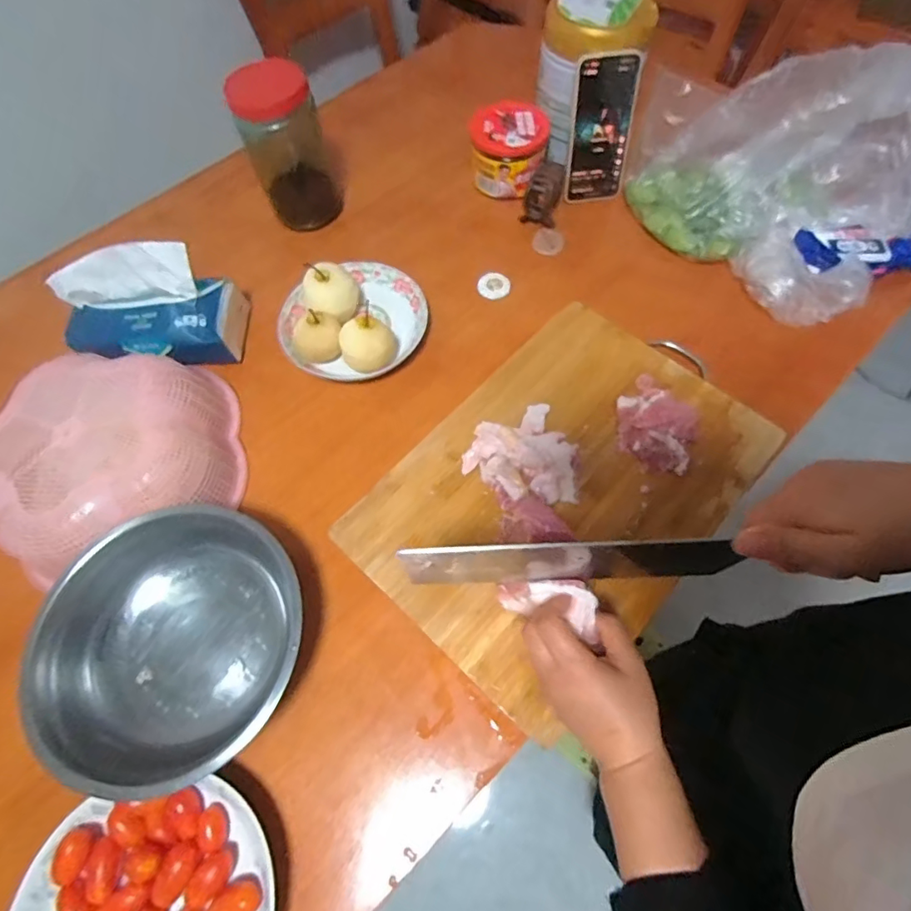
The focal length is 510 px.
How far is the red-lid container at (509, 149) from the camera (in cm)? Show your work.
Edges: (509, 100), (509, 199)
Physical size ~ 13.8 cm
Size in the image = 199 - 100 = 99 px
Depth = focal length * physical size / size in the image = 510 * 13.8 / 99 = 71.1 cm
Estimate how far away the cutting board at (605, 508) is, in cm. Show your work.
Edges: (661, 351), (435, 647)
Physical size ~ 37.8 cm
Size in the image = sqrt((661 - 435)**2 + (647 - 351)**2) = 372 px
Depth = focal length * physical size / size in the image = 510 * 37.8 / 372 = 51.8 cm
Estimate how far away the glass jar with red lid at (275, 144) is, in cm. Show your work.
Edges: (254, 61), (322, 227)
Physical size ~ 23.1 cm
Size in the image = sqrt((322 - 254)**2 + (227 - 61)**2) = 179 px
Depth = focal length * physical size / size in the image = 510 * 23.1 / 179 = 65.8 cm
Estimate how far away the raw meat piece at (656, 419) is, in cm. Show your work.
Edges: (649, 376), (649, 469)
Physical size ~ 9.7 cm
Size in the image = 469 - 376 = 93 px
Depth = focal length * physical size / size in the image = 510 * 9.7 / 93 = 53.2 cm
